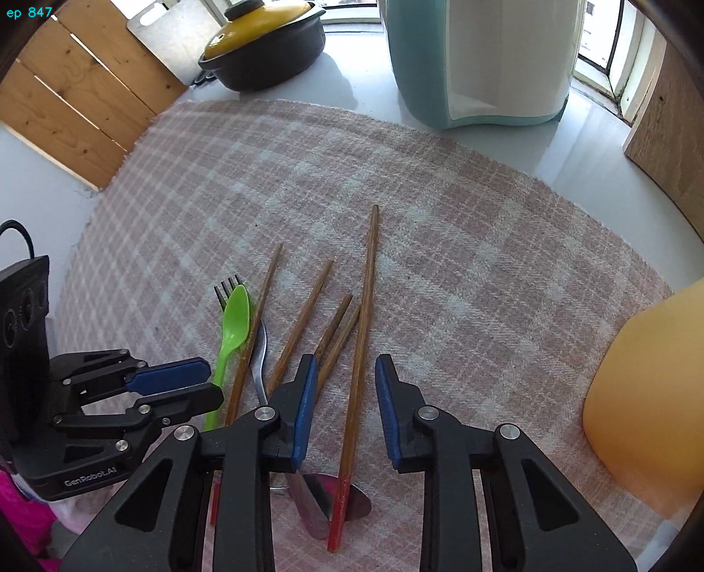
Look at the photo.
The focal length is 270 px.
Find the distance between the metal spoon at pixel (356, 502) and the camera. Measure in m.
about 0.116 metres
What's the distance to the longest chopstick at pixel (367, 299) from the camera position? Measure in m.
about 0.150 metres
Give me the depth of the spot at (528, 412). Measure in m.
about 0.113 metres
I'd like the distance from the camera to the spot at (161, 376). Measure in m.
about 0.136 metres
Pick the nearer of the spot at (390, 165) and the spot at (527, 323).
the spot at (527, 323)
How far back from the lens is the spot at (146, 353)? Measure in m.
about 0.193 metres
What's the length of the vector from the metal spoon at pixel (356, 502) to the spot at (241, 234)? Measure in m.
about 0.195 metres
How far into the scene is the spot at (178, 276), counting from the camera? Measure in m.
about 0.200 metres
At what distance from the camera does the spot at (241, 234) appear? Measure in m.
about 0.190 metres
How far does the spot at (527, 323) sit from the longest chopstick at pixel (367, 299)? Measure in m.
about 0.093 metres
